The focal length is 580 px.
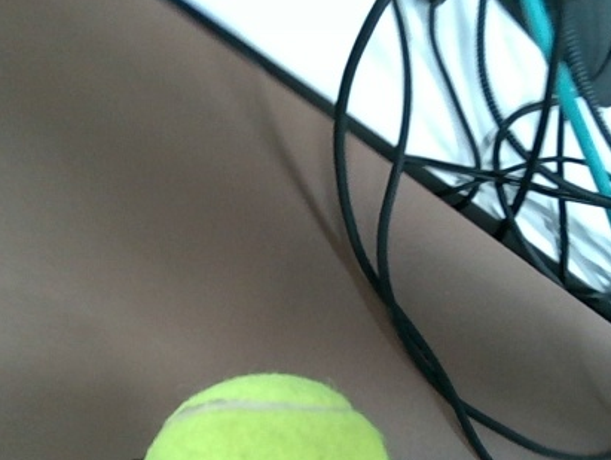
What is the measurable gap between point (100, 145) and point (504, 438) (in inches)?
9.13

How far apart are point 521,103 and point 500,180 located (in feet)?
0.18

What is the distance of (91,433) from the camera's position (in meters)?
0.19

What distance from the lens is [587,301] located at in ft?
1.11

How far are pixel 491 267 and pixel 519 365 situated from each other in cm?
5.4

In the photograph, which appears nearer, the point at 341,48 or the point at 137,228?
the point at 137,228

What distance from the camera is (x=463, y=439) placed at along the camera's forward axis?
268mm

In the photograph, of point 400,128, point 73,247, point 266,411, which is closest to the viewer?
point 266,411

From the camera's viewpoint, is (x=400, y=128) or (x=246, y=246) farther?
(x=400, y=128)

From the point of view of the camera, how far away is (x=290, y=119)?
241 millimetres

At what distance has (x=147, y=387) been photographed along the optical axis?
202mm

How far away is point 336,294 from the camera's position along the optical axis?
0.24m

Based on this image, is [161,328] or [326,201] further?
[326,201]

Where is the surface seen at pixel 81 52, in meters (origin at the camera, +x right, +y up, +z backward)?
(-0.077, 0.061, -0.205)

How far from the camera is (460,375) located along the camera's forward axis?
270mm

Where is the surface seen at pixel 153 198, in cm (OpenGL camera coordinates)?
(-5.5, 1.1, -21.1)

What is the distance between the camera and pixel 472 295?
0.911ft

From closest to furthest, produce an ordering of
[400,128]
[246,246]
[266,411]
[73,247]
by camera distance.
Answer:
[266,411] < [73,247] < [246,246] < [400,128]

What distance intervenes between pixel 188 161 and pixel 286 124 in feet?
0.15

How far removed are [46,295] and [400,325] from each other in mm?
143

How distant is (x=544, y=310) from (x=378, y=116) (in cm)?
13.7

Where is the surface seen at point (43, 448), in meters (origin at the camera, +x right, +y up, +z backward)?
(-0.086, -0.072, -0.184)

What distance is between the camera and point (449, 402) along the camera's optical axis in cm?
26.4
